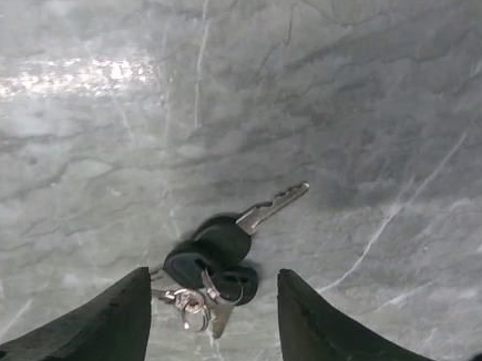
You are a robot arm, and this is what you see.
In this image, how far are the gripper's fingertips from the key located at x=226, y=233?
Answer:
0.030 metres.
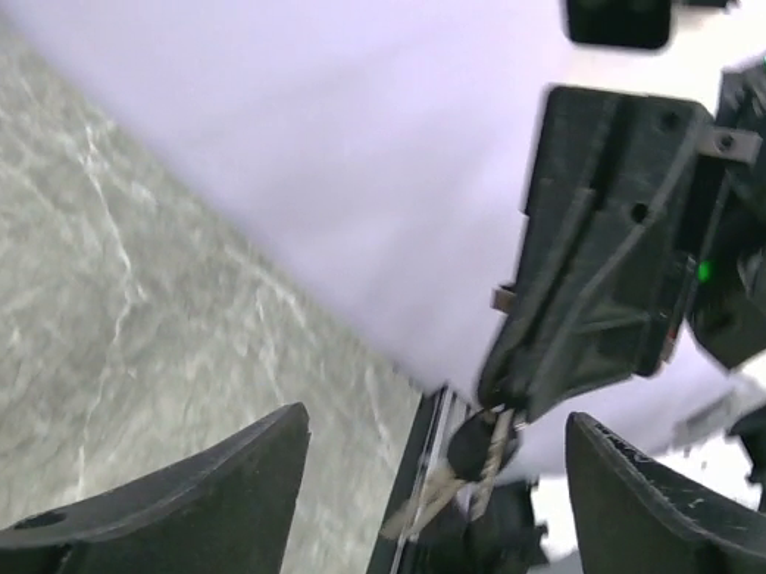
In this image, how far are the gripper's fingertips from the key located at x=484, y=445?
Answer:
0.031 metres.
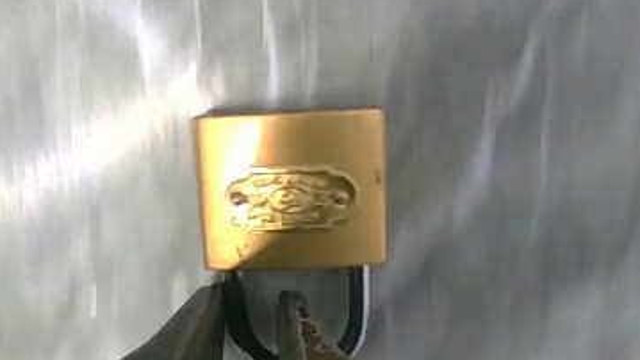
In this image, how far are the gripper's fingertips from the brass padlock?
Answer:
0.030 metres.
